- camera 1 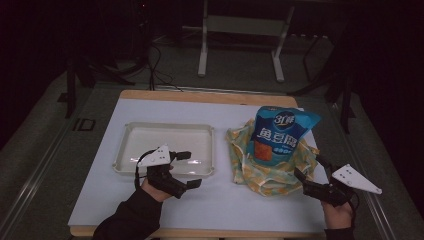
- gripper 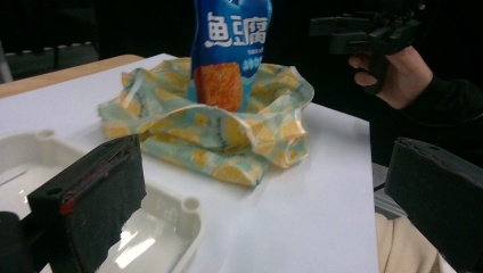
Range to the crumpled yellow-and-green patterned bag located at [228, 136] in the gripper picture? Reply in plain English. Estimated at 11.4 inches.
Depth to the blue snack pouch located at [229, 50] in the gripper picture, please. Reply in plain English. It's 12.2 inches away.
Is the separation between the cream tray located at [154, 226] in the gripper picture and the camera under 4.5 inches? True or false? False.
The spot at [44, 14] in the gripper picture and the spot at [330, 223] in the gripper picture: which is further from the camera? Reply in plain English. The spot at [44, 14] in the gripper picture is farther.
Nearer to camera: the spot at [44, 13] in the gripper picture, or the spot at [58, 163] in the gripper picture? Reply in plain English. It looks like the spot at [58, 163] in the gripper picture is nearer.
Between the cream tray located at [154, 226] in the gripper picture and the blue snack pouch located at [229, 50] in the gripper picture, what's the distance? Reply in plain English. Approximately 8.6 inches.
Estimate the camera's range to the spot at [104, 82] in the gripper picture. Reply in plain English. It's roughly 17.1 inches from the lens.
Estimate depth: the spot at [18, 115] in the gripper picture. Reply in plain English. I'd estimate 12.4 inches.
